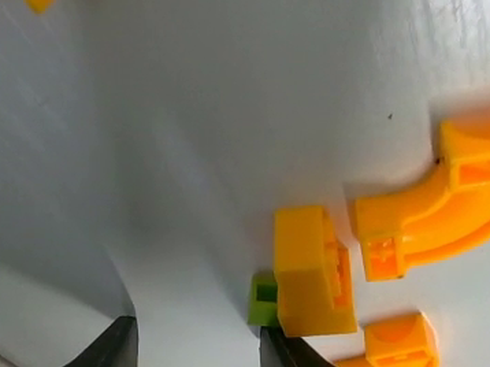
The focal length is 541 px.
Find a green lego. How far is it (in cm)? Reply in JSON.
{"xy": [262, 300], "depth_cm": 13.1}
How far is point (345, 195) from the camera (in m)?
0.106
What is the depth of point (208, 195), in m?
0.110
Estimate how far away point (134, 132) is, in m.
0.098
